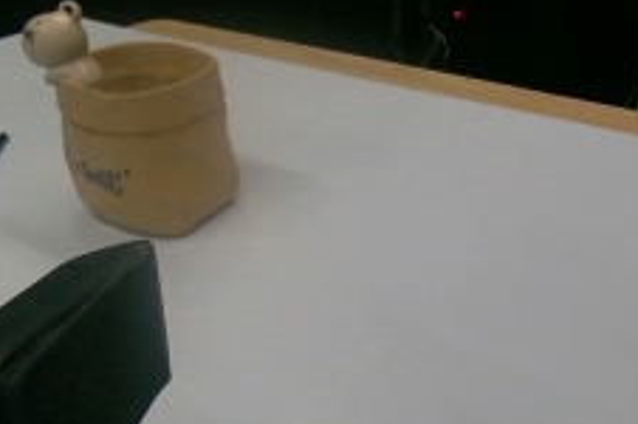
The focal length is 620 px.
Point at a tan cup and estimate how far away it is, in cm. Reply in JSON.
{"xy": [148, 156], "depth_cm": 28.0}
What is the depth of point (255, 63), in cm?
52.0
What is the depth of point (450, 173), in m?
0.365
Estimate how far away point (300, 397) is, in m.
0.225
